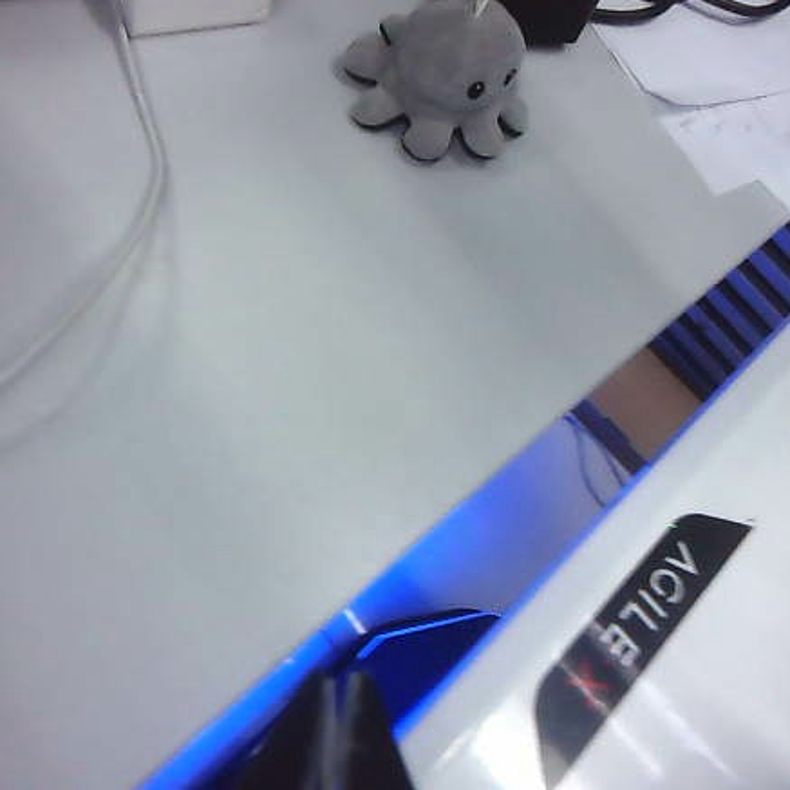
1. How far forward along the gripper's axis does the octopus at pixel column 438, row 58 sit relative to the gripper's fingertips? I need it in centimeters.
32.8 cm
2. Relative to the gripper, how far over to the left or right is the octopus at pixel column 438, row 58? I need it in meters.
0.014 m to the right
